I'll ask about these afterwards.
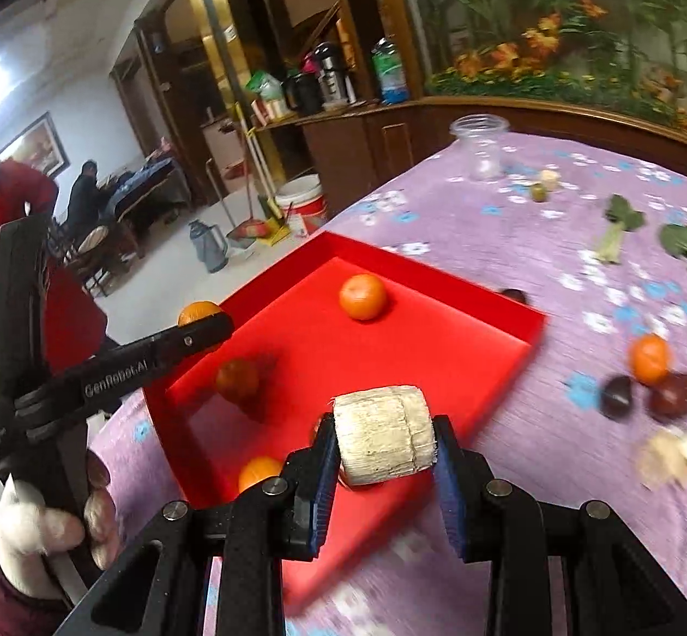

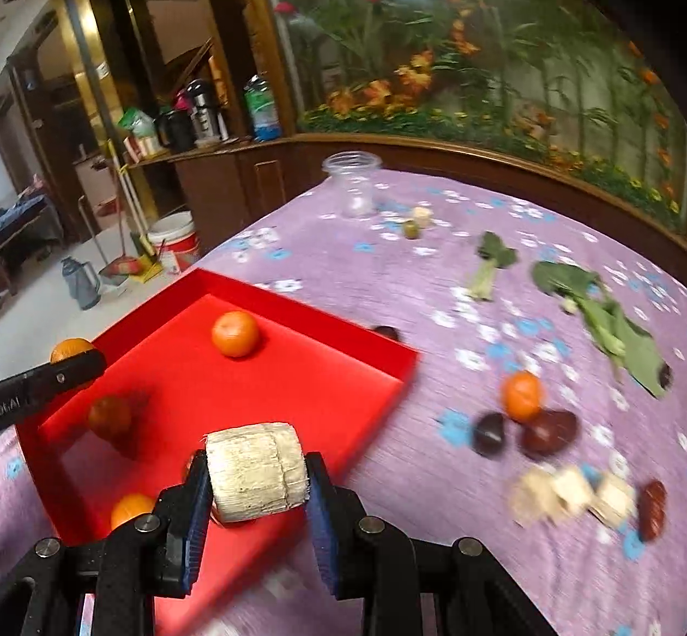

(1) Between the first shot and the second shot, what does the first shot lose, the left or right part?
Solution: Right.
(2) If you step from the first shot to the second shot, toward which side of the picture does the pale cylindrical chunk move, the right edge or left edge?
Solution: Left edge.
